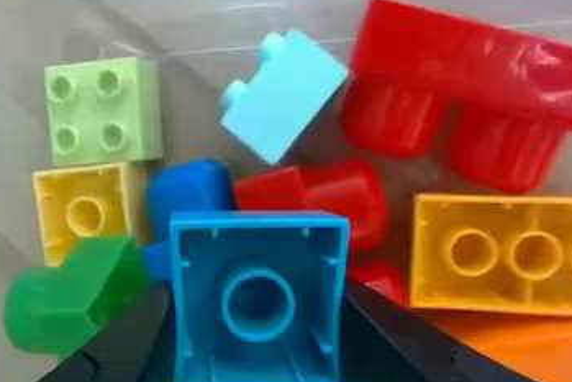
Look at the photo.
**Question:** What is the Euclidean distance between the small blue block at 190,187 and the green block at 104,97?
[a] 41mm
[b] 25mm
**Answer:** [a]

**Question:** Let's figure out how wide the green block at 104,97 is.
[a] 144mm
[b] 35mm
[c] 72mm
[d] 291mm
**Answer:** [b]

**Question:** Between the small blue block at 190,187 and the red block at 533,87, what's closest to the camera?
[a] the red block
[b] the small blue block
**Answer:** [a]

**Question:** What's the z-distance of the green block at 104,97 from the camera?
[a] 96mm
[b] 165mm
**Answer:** [b]

